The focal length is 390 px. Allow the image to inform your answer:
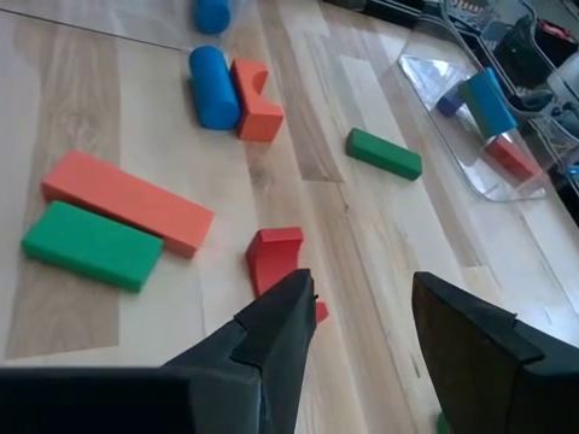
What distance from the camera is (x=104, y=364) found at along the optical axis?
8.17 inches

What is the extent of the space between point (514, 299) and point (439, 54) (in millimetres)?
318

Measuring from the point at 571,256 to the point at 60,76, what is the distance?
50.3 centimetres

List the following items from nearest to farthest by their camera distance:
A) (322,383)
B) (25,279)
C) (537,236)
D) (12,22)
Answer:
1. (25,279)
2. (322,383)
3. (12,22)
4. (537,236)

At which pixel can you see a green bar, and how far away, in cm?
(93,245), 21.6 cm

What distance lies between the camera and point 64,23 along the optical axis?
311 mm

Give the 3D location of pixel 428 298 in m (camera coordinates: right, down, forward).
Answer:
(0.032, 0.019, 0.087)

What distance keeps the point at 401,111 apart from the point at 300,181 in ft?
0.591

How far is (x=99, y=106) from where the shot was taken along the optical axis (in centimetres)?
28.3

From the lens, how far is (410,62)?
0.488 meters

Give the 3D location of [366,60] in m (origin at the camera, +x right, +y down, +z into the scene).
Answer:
(0.091, -0.184, 0.452)

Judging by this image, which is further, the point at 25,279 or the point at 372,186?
the point at 372,186

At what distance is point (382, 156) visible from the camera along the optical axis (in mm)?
347

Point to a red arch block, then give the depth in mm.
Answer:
(276, 258), 248 mm

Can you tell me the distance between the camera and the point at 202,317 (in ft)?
0.752

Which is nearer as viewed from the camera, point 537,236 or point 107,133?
point 107,133

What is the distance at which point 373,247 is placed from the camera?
30.3 centimetres

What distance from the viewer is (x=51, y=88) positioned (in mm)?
277

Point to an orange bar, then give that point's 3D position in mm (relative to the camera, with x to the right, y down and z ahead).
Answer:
(128, 198), at (-93, -11, 237)

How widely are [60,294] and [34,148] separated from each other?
0.316 ft
